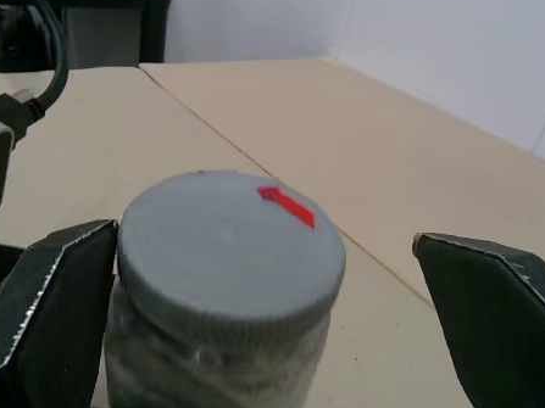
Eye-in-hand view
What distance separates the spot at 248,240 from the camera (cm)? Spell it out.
ten centimetres
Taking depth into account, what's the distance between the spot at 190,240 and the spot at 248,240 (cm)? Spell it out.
one centimetre
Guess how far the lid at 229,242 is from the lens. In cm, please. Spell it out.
ten centimetres
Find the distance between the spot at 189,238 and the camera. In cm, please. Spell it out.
nine centimetres
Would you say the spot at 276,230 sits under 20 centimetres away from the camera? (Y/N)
Y
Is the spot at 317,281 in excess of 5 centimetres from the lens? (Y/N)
Y
